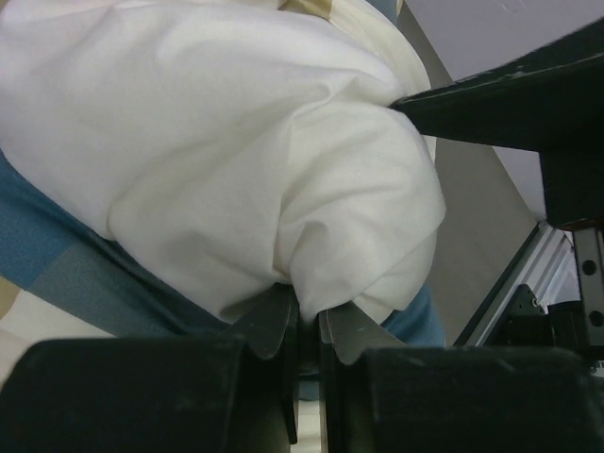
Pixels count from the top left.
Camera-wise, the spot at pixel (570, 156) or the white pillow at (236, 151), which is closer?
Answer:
Going with the white pillow at (236, 151).
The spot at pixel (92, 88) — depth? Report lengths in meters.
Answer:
Roughly 0.12 m from the viewpoint.
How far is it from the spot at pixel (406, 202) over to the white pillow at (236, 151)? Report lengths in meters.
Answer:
About 0.06 m apart.
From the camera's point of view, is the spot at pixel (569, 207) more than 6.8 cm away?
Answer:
yes
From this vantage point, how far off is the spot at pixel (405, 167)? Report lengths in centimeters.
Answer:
It's about 12 cm away.
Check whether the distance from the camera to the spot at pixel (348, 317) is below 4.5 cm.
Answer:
no
